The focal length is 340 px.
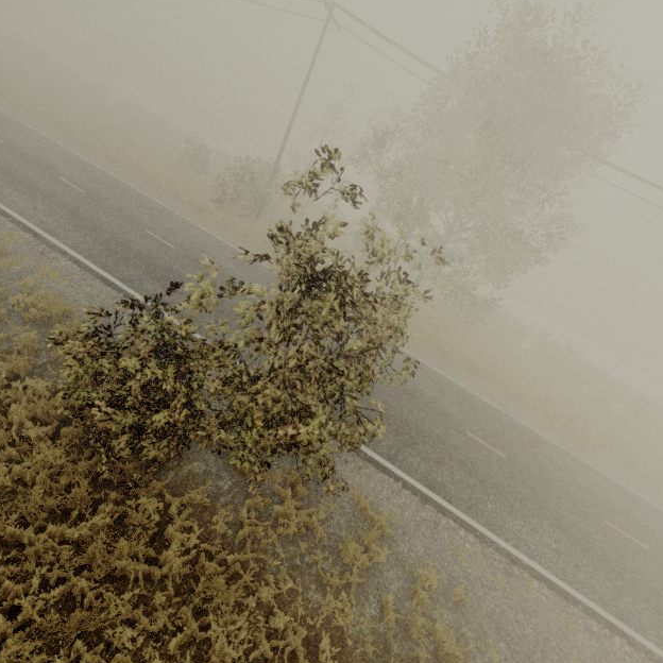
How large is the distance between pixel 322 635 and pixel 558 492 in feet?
31.6

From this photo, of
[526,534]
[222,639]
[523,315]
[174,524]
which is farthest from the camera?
[523,315]

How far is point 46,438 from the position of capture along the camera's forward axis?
6.24 m

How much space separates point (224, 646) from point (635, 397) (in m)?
28.8

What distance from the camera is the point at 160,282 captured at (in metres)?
11.8

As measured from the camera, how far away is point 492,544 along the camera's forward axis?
8.46 metres

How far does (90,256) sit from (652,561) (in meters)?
20.2

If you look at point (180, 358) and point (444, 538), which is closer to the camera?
point (180, 358)

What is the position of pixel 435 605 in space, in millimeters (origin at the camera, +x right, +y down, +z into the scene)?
(2069, 5452, 6710)

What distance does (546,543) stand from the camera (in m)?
9.10

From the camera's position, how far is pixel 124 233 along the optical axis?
13.5 meters

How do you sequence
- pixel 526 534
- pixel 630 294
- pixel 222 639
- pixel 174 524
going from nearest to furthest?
pixel 222 639 → pixel 174 524 → pixel 526 534 → pixel 630 294

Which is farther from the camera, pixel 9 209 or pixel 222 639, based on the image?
pixel 9 209

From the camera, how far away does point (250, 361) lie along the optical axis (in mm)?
10285

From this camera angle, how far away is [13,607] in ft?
15.0

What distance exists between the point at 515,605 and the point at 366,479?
4104 mm

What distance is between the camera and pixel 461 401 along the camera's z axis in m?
13.7

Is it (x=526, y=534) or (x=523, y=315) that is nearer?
(x=526, y=534)

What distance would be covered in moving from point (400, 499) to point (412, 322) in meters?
12.2

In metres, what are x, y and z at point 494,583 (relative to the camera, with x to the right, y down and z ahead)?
(3.72, 5.75, 7.66)

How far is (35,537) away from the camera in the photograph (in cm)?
510
